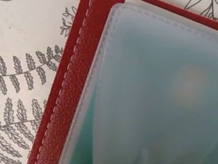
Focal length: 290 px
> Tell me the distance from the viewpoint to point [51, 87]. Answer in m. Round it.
0.10 meters
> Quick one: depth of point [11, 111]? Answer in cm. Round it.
11 centimeters
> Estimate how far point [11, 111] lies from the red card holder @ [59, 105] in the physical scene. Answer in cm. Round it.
2 centimeters
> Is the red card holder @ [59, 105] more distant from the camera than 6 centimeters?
Yes
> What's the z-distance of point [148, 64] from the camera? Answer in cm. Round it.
9 centimeters
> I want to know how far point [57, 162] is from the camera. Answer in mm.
105 millimeters
